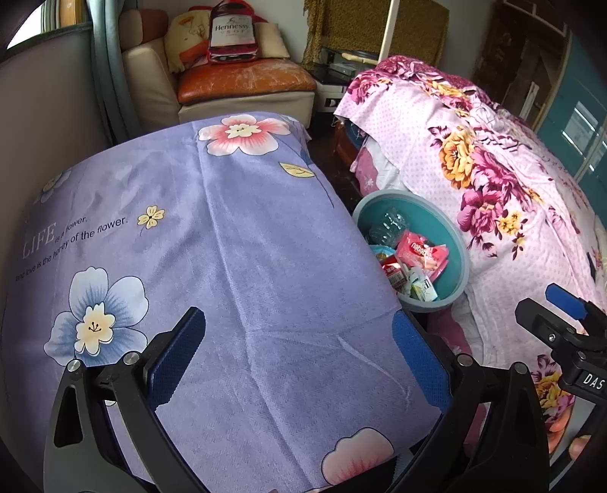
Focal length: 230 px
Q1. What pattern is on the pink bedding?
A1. Flowers and small dots

Q2. From the camera's point of view, is the spot at pixel x=203, y=264 more than 4 in away? Yes or no?
A2. Yes

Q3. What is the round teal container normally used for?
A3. It is normally used for holding trash.

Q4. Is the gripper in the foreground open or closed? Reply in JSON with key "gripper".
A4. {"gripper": "open"}

